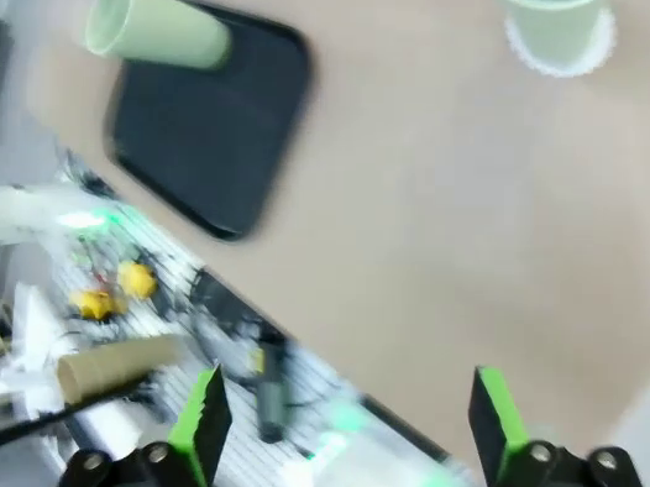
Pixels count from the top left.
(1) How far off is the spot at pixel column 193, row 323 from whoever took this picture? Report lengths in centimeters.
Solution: 79.2 cm.
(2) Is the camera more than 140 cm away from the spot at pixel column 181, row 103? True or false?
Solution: False.
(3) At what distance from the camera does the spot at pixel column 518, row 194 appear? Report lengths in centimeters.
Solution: 36.7 cm.
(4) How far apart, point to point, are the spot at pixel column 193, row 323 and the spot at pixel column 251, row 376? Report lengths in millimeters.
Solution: 151 mm.
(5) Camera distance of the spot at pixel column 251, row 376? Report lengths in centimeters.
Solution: 73.8 cm.
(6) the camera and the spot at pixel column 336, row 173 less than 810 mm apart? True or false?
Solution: True.
